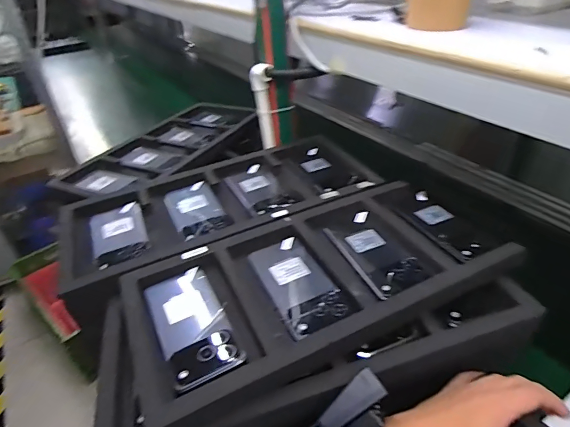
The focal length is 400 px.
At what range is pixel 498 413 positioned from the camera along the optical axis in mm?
354

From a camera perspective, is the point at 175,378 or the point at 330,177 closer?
the point at 175,378

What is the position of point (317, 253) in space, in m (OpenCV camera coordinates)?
(0.043, 0.053, 0.519)

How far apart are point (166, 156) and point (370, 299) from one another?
2.078ft

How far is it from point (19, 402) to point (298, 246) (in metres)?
1.598

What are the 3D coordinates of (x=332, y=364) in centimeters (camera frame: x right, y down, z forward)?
(5.0, 15.7, 41.0)

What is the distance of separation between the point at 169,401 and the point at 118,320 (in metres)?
0.140

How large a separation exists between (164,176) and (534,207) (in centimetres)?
76.6

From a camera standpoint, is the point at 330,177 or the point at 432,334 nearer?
the point at 432,334

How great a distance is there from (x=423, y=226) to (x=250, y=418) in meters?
0.331

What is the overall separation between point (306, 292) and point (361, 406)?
14.4 centimetres

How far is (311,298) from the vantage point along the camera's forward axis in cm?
45.9

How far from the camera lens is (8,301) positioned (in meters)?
2.082

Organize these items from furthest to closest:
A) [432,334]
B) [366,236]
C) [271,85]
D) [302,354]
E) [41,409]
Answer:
[41,409]
[271,85]
[366,236]
[432,334]
[302,354]

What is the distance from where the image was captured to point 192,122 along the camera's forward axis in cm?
106.0

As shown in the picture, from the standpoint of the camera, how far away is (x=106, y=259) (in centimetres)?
57.0

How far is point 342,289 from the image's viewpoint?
460 mm

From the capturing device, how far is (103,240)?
23.61 inches

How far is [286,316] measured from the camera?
0.443 meters

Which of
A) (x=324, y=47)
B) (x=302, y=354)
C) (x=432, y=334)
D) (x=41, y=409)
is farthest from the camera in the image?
(x=41, y=409)

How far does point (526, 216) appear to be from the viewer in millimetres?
821

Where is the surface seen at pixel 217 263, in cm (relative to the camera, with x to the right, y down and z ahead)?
(-8.8, 6.6, 52.4)

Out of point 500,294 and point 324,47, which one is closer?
point 500,294
